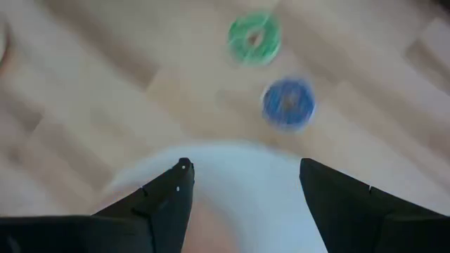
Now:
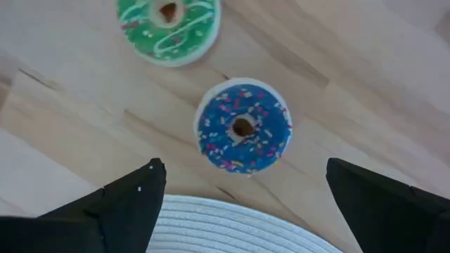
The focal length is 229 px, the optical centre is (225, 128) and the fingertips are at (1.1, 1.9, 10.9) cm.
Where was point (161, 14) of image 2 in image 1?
[249, 40]
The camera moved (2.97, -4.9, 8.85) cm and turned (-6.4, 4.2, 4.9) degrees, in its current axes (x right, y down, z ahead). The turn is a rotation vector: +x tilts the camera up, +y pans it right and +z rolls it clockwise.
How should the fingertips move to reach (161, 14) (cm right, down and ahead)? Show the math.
In image 1: (249, 40)
Lens distortion: small
Without the rotation = (249, 40) rotated by (6.4, -4.2, -4.9) degrees = (224, 9)
Parallax in x = 224 − 161 = 63 px
Pixels from centre = 224 − 225 = -1 px
Depth = (focal length × move right − pixels from centre × move ahead) ÷ parallax = (229 × 2.97 − (-1) × 8.85) ÷ 63 = (680.13 − (-8.85)) ÷ 63 = 688.98 ÷ 63 = 10.9 cm
Right of the camera = (x − centre x) × depth ÷ focal length = (161 − 225) × 10.9 ÷ 229 = -3.0 cm
Down from the camera = (y − centre y) × depth ÷ focal length = (14 − 128) × 10.9 ÷ 229 = -5.4 cm
From the fingertips = (right, down, depth) − fingertips = (-3.0, -5.4, 10.9) − (1.1, 1.9, 10.9) = (-4.1, -7.3, 0.0) cm
Between the fingers? no
